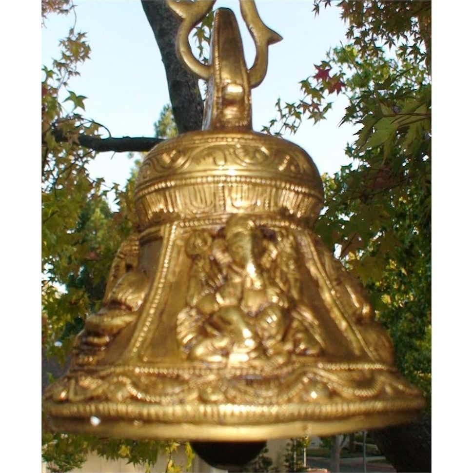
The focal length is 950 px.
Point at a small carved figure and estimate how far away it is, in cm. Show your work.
Location: (114, 303)
Edge pixels: (87, 363), (137, 234)
Span in the image = √((137 - 87)² + (363 - 234)²) = 138 px
True span ≈ 6.2 cm
Depth = focal length × true span / span in the image = 950 × 6.2 / 138 = 42.7 cm
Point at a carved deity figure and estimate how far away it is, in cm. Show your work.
Location: (243, 297)
Edge pixels: (224, 228), (259, 357)
Span in the image = √((259 - 224)² + (357 - 228)²) = 134 px
True span ≈ 5.7 cm
Depth = focal length × true span / span in the image = 950 × 5.7 / 134 = 40.4 cm
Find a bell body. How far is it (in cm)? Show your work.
Location: (228, 311)
Edge pixels: (208, 132), (246, 440)
Span in the image = √((246 - 208)² + (440 - 132)²) = 310 px
True span ≈ 13.4 cm
Depth = focal length × true span / span in the image = 950 × 13.4 / 310 = 41.1 cm
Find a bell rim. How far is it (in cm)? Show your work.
Location: (234, 432)
Edge pixels: (52, 426), (418, 417)
Span in the image = √((418 - 52)² + (426 - 417)²) = 366 px
True span ≈ 14.5 cm
Depth = focal length × true span / span in the image = 950 × 14.5 / 366 = 37.6 cm
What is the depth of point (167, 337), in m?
0.398
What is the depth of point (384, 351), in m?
0.424
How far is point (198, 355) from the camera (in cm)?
38.6
